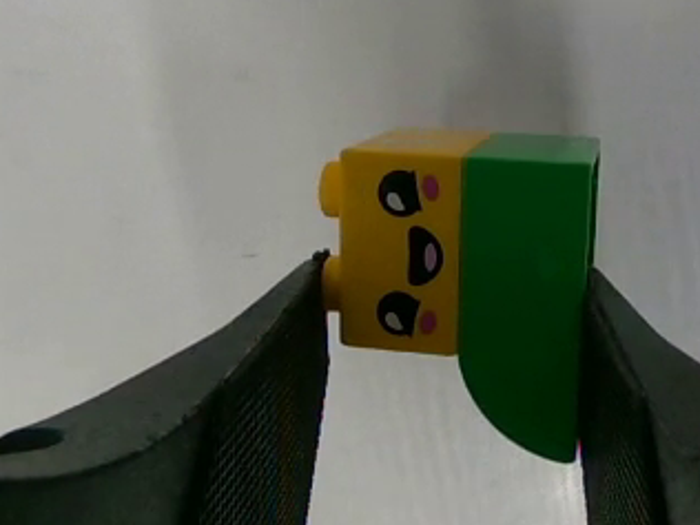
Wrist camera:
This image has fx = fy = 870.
Euclidean the green brick @ 528,286–the yellow face brick @ 408,242 (centimetres) ... 2.0
more remote of the spot at 328,67 and the yellow face brick @ 408,242 ... spot at 328,67
the green brick @ 528,286 observed depth (centimetres) ... 13.1
the spot at 565,9 distance from viewpoint (centimetres) ... 18.0
the spot at 364,357 z distance from camera (centimetres) ... 21.5
distance between the spot at 328,67 and the spot at 142,246 (centimetres) ... 6.8
the spot at 364,357 to the spot at 215,340 straight line (centimetres) ... 10.4
the spot at 215,340 depth (from camera) (centimetres) ... 11.4
